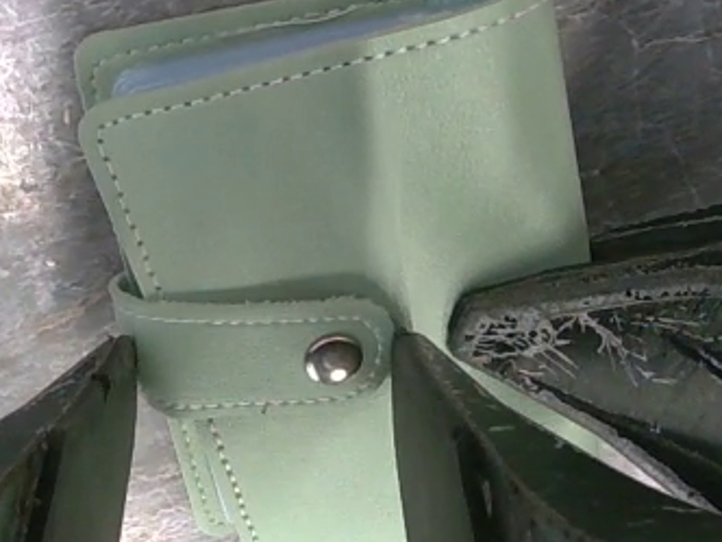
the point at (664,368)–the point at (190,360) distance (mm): 75
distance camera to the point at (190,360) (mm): 141
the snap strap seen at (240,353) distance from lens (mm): 141
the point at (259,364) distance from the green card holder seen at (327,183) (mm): 33
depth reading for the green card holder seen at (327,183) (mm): 132
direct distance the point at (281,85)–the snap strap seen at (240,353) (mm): 45
